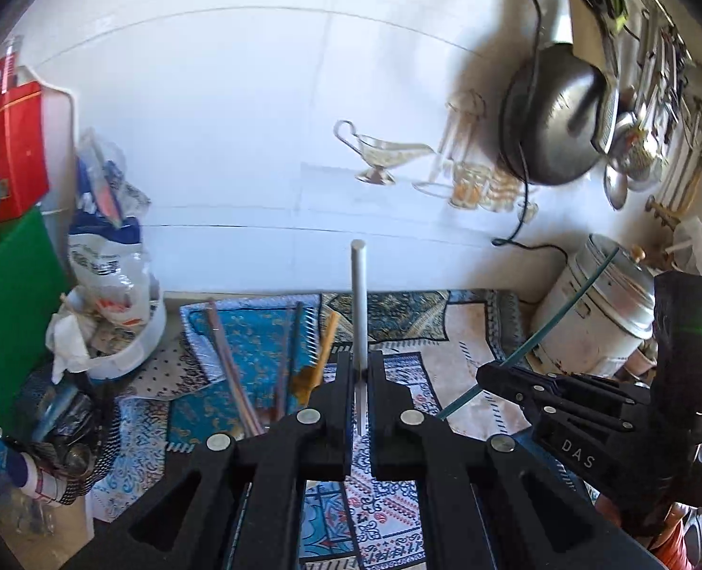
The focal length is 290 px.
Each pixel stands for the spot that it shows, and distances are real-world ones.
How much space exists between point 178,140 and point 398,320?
1.504 feet

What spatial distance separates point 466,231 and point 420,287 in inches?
5.16

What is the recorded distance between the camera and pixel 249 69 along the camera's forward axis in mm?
245

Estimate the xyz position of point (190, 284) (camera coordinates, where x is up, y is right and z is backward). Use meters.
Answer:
(0.002, -0.261, -0.423)

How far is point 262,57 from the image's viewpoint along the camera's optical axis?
0.24 m

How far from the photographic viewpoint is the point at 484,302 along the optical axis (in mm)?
549

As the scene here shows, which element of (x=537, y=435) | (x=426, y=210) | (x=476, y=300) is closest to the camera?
(x=537, y=435)

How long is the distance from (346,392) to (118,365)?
12.99 inches

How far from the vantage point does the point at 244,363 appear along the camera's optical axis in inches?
16.08

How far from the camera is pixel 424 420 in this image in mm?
74

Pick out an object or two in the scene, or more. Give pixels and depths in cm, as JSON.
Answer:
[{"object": "white chopstick", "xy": [359, 313], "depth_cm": 11.1}, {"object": "white tiled wall", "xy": [219, 148], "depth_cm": 30.1}]

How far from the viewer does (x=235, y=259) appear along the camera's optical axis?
1.351 ft

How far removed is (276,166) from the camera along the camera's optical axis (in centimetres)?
33.3

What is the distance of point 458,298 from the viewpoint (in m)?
0.53

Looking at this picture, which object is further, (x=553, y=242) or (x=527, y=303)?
(x=527, y=303)

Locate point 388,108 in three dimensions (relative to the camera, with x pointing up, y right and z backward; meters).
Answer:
(0.212, 0.043, -0.302)

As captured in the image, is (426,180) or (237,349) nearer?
(426,180)

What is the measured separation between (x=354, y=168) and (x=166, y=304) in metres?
0.37
